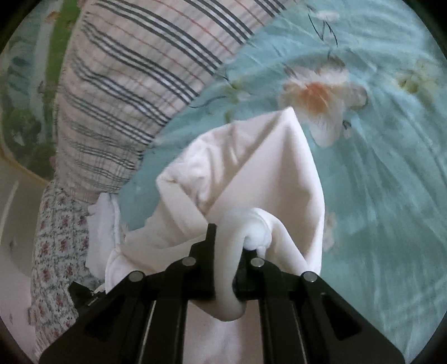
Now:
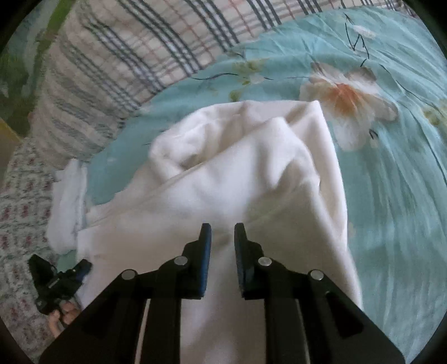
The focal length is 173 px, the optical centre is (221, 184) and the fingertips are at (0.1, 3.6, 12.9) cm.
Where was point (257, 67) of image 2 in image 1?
[240, 85]
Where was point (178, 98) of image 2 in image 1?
[184, 126]
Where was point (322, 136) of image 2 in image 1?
[296, 139]
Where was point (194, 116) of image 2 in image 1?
[196, 142]
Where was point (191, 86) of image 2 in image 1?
[191, 114]
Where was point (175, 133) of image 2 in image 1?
[181, 160]
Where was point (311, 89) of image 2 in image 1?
[285, 96]
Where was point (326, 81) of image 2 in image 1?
[297, 84]
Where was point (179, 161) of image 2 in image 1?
[188, 184]
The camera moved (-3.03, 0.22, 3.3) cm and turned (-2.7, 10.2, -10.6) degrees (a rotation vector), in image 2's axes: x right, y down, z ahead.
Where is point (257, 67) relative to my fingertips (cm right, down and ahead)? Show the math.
Match in image 1: (240, 85)
Lens distortion: significant, but it mostly cancels in the depth
Corrected for the turn = (240, 85) rotated by (2.7, -10.2, 10.6) degrees = (228, 78)
Shift in x = 228 - 257 = -29 px
Pixels from centre = 228 - 221 = 7 px
Depth = (focal length * move right - pixels from centre * move ahead) / shift = (173 * (-3.03) - 7 * 3.3) / (-29) = (-524.19 - 23.1) / (-29) = -547.29 / (-29) = 18.9 cm
Right of the camera ~ 4.8 cm
Down from the camera ~ -15.6 cm
From the fingertips = (right, down, depth) - fingertips = (4.8, -15.6, 18.9) - (0.1, 3.6, 12.9) = (4.7, -19.2, 6.0) cm
Between the fingers? no
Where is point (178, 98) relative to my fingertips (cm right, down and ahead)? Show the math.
Match in image 1: (184, 126)
Lens distortion: too large to triangulate
Estimated depth ~ 25.0 cm
Right of the camera ~ -7.0 cm
Down from the camera ~ -14.0 cm
From the fingertips = (right, down, depth) - fingertips = (-7.0, -14.0, 25.0) - (0.1, 3.6, 12.9) = (-7.1, -17.6, 12.1) cm
Between the fingers? no
